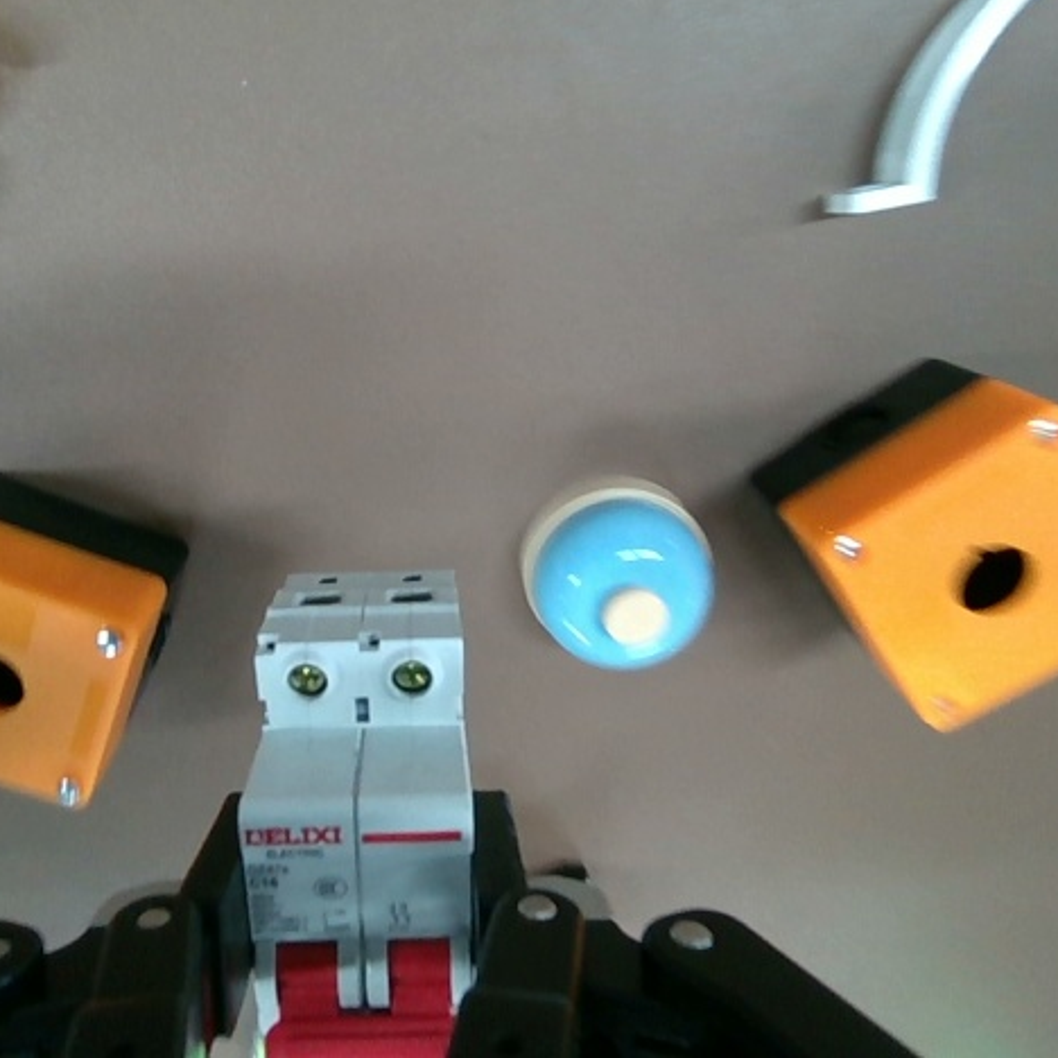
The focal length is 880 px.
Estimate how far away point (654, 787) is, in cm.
34.9
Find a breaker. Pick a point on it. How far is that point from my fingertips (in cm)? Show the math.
Where the fingertips would meet: pixel (366, 837), depth ≈ 16.4 cm
Breaker: pixel (356, 819), depth ≈ 13.6 cm
Ahead = object depth - fingertip depth = 13.6 - 16.4 = -2.8 cm
Right of the fingertips ≈ 0.0 cm
Down from the fingertips ≈ -1.3 cm
Total distance = √(ahead² + right² + down²) = √((-2.8)² + 0.0² + (-1.3)²) = 3.1 cm
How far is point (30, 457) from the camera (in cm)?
29.9
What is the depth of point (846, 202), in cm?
25.9
